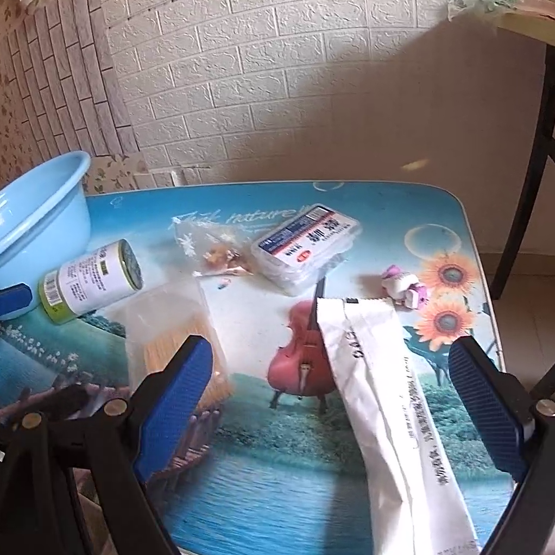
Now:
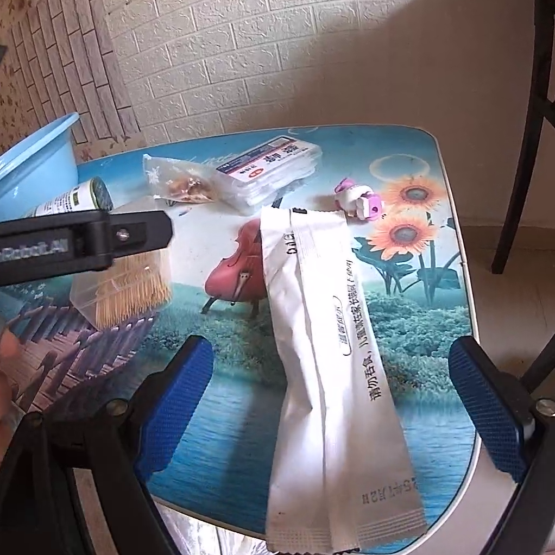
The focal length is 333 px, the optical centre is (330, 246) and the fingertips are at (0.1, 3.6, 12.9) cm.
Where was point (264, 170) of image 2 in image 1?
[311, 253]
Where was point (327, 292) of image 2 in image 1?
[393, 392]
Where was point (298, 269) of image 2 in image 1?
[369, 375]
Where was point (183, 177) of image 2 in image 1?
[221, 248]
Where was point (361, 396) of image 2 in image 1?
[430, 481]
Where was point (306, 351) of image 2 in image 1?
[390, 454]
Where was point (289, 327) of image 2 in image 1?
[372, 433]
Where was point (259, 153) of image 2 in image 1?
[299, 227]
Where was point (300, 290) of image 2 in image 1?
[374, 397]
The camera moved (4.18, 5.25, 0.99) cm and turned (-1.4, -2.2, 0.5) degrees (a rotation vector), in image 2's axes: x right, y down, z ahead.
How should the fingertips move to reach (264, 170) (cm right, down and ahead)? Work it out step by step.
Match in image 1: (311, 253)
Lens distortion: small
With the camera's turn undone = (311, 253) rotated by (1.4, 2.2, -0.5) degrees = (324, 245)
Parallax in y = 245 - 170 = 75 px
Pixels from centre = 245 - 246 = -1 px
Depth = (focal length × move down - pixels from centre × move ahead) / parallax = (333 × 5.25 - (-1) × 0.99) / 75 = (1748.25 - (-0.99)) / 75 = 1749.24 / 75 = 23.3 cm
Right of the camera ≈ -4.7 cm
Down from the camera ≈ -5.5 cm
From the fingertips = (right, down, depth) - fingertips = (-4.7, -5.5, 23.3) - (0.1, 3.6, 12.9) = (-4.8, -9.1, 10.4) cm
Between the fingers? no
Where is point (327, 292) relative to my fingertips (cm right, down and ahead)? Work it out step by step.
Match in image 1: (393, 392)
Lens distortion: too large to triangulate
Depth ≈ 14.6 cm
Right of the camera = (x - centre x) × depth / focal length = (327 - 330) × 14.6 / 333 = -0.1 cm
Down from the camera = (y - centre y) × depth / focal length = (292 - 246) × 14.6 / 333 = 2.0 cm
From the fingertips = (right, down, depth) - fingertips = (-0.1, 2.0, 14.6) - (0.1, 3.6, 12.9) = (-0.2, -1.6, 1.7) cm
Between the fingers? no
